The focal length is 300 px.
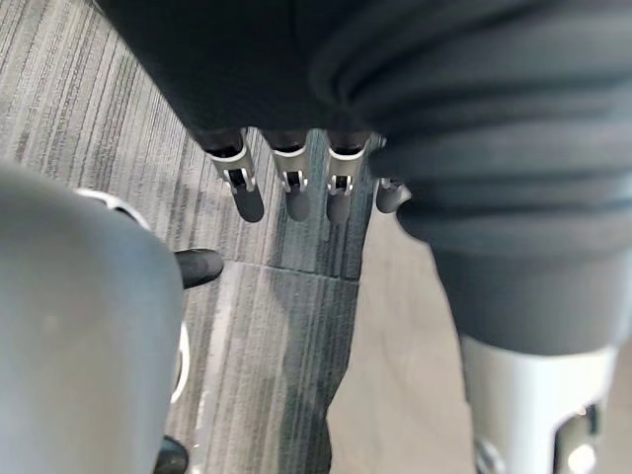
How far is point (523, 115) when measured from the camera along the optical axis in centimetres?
4.7

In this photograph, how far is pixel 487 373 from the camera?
2.68 inches

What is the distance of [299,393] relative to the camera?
62.1 cm

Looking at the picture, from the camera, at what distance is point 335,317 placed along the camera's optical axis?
25.81 inches

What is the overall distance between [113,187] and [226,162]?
0.506 metres

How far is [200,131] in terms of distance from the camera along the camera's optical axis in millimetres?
94

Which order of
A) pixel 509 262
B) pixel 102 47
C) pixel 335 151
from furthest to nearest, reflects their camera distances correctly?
pixel 102 47 > pixel 335 151 > pixel 509 262

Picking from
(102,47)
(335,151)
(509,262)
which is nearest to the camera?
(509,262)

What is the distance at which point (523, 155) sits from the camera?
48 millimetres

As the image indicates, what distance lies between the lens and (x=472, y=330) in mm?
68

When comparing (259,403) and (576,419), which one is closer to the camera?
(576,419)

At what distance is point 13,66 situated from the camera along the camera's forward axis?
47.9 cm

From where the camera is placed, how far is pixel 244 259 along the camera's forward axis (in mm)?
588

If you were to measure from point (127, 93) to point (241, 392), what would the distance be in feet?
1.935

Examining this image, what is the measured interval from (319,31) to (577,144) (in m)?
0.046

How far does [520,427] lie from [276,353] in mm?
587

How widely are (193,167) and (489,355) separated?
23.59 inches

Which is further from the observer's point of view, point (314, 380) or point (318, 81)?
point (314, 380)

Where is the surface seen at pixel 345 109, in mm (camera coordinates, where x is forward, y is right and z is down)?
(69, 5, -32)

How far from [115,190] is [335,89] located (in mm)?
585

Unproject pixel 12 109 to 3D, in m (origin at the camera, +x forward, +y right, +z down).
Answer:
(0.476, -0.506, -0.222)

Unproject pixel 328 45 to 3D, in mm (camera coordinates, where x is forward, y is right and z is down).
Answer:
(55, 1, -37)

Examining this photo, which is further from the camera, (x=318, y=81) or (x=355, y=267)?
(x=355, y=267)
